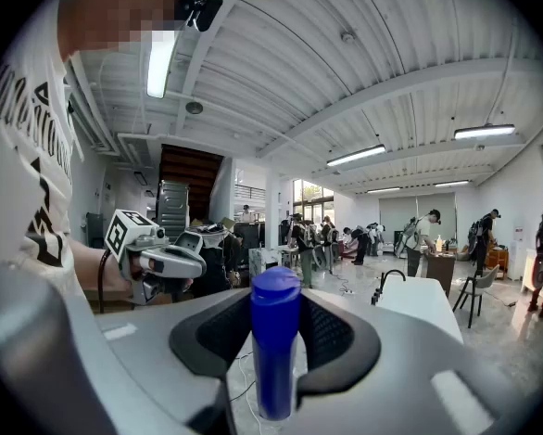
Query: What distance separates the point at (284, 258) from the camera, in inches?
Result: I'd say 121.0 in.
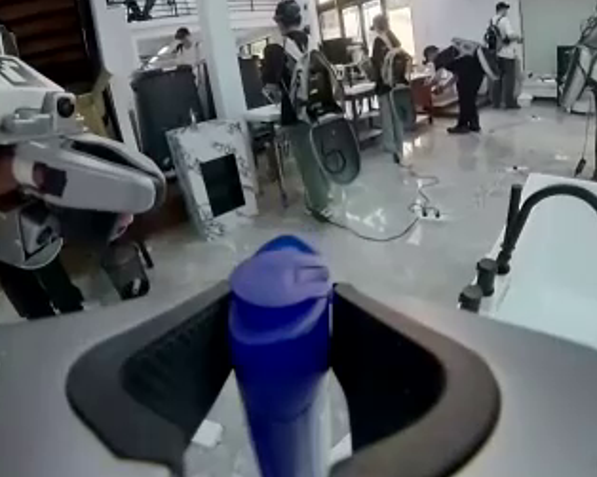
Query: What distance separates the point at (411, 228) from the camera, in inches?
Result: I'd say 74.8 in.
